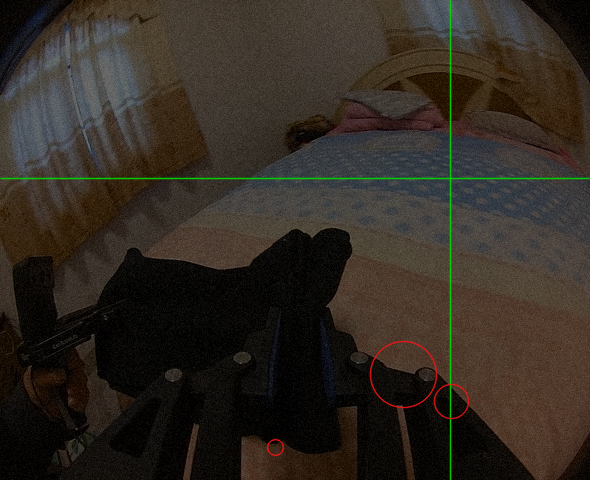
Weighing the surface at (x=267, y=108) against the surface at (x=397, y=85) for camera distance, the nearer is the surface at (x=397, y=85).
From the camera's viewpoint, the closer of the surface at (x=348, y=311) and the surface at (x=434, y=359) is the surface at (x=434, y=359).
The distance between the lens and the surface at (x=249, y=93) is 153.9 cm.
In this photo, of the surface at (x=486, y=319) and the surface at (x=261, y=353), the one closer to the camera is the surface at (x=261, y=353).
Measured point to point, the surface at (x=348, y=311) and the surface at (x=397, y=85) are 172.6 cm apart.
